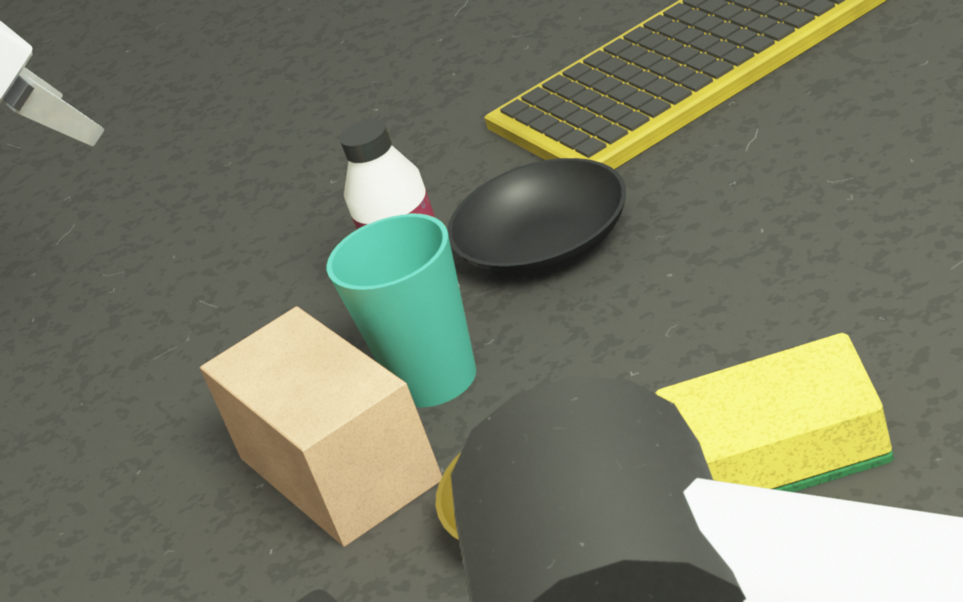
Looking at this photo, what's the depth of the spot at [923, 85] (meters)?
1.39
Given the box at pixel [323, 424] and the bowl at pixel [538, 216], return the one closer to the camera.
box
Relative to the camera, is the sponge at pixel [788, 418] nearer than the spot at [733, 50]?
Yes
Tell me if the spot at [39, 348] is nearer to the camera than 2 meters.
Yes
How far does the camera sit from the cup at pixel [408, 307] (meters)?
1.20
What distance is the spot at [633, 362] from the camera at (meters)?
1.23
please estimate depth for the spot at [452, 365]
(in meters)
1.24
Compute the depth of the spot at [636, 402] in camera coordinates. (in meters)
0.75
